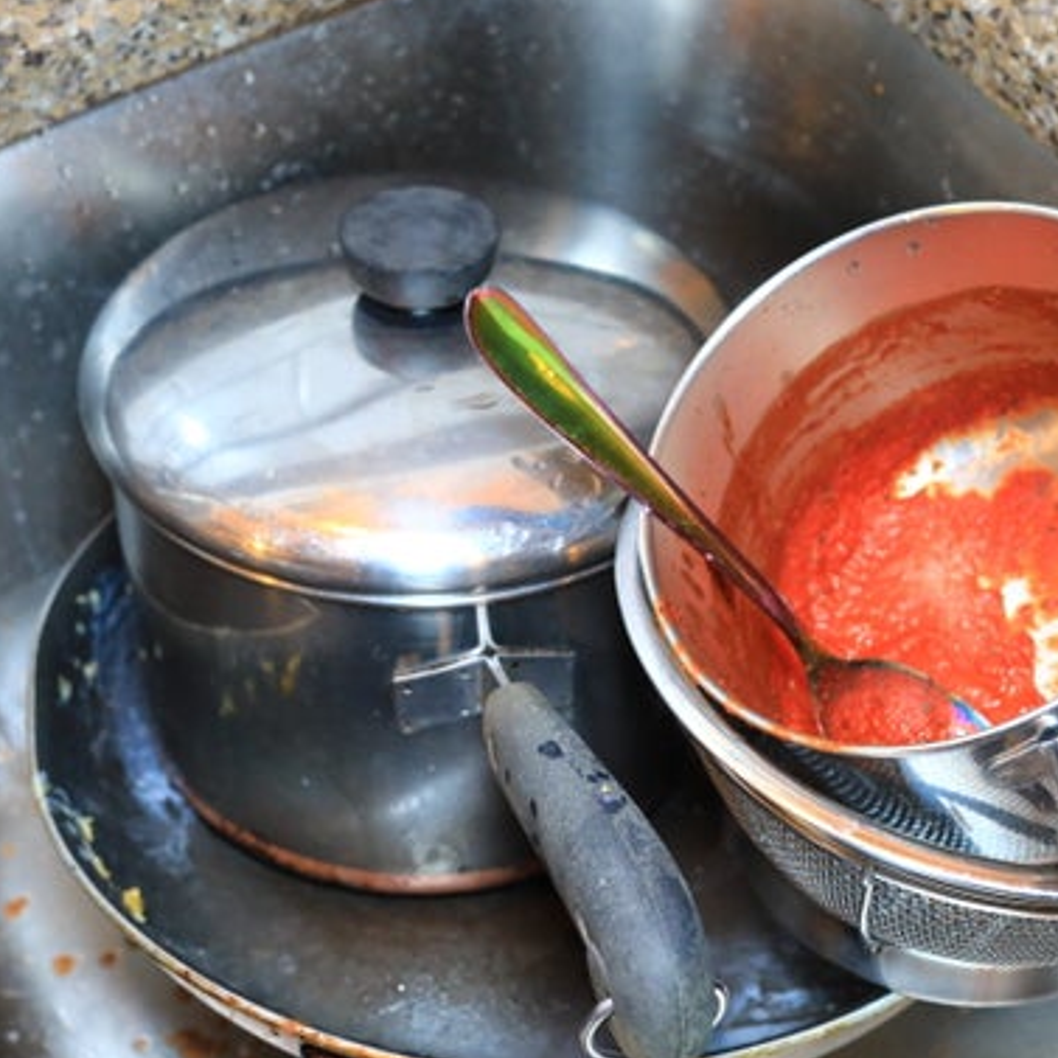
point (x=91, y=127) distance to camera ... 94.6 cm
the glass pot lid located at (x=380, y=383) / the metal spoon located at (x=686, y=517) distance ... 9.7 cm
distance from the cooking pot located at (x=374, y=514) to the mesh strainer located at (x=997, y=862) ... 18.4 cm
